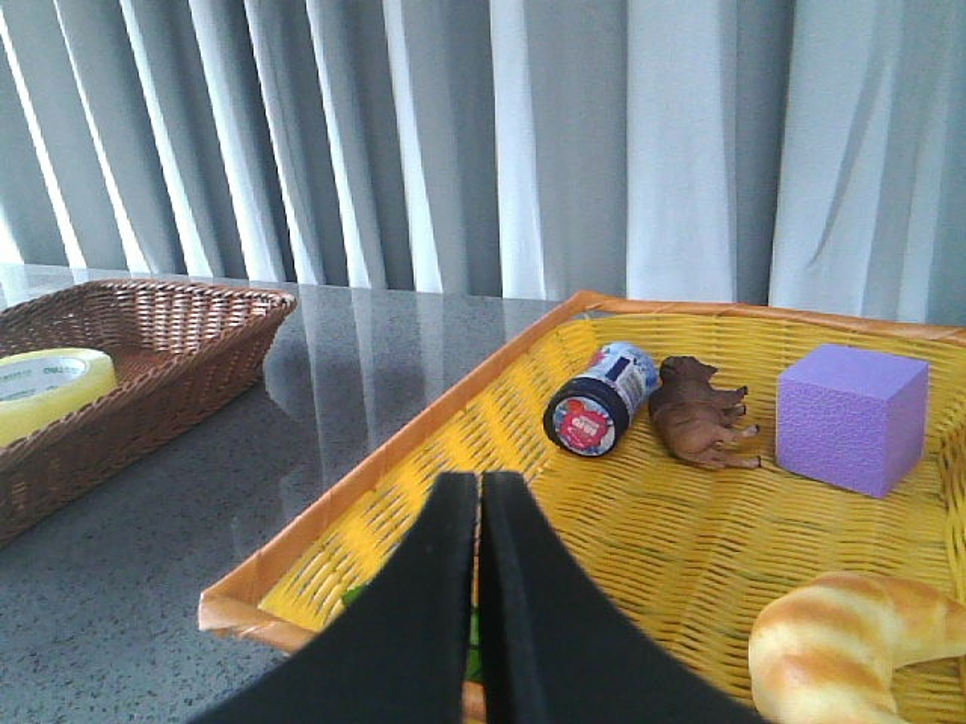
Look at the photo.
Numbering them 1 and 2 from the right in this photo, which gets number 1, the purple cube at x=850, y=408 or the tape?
The purple cube.
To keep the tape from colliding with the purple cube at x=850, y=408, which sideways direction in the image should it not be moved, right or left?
Right.
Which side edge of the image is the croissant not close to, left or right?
Left.
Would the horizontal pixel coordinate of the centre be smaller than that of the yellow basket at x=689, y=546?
Yes.
